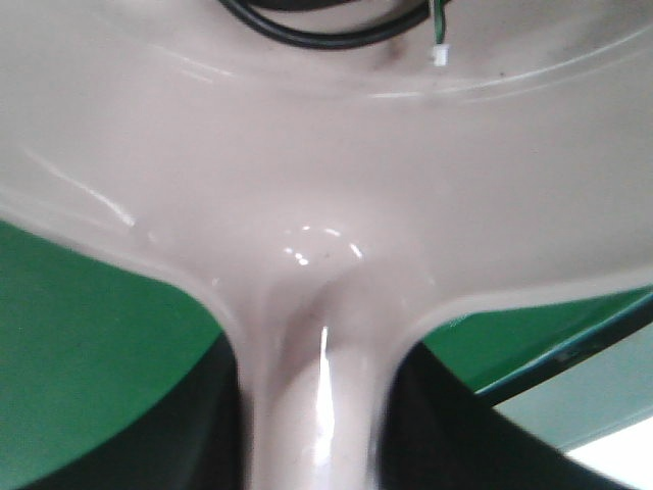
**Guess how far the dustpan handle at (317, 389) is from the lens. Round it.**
0.09 meters

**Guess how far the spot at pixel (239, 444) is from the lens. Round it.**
0.10 meters

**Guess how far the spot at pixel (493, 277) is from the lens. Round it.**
0.11 meters

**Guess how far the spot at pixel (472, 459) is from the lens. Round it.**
0.07 meters

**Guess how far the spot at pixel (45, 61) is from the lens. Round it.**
0.11 meters

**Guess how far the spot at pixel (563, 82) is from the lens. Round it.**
0.12 meters

